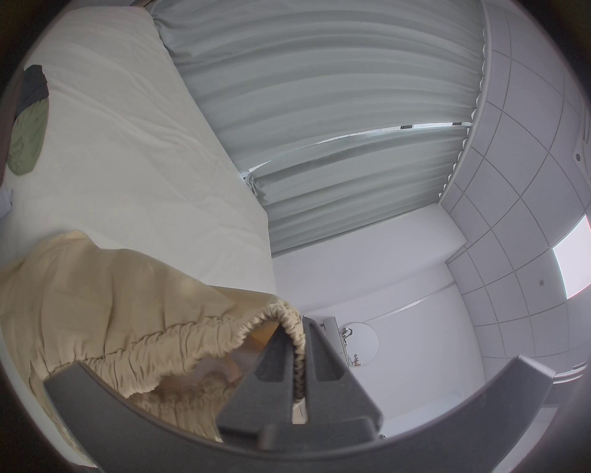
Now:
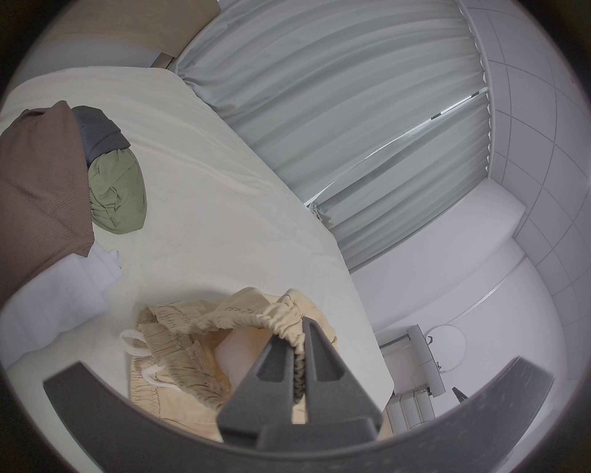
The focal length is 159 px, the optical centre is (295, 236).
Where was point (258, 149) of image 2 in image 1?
[203, 104]
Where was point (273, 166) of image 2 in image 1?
[214, 125]
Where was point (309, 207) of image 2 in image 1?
[246, 178]
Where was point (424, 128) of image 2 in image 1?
[387, 134]
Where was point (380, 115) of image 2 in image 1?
[344, 105]
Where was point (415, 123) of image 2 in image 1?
[379, 126]
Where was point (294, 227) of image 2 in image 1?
[205, 192]
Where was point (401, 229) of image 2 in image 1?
[338, 225]
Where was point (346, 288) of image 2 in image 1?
[255, 268]
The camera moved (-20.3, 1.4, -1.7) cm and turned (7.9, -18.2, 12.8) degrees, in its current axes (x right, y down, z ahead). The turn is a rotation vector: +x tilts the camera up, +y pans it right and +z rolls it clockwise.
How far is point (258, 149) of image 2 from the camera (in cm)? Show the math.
In image 1: (203, 104)
Lens distortion: too large to triangulate
Depth by eye ~ 102.3 cm
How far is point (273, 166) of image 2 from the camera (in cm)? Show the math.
In image 1: (214, 125)
Lens distortion: too large to triangulate
Depth by eye ~ 112.9 cm
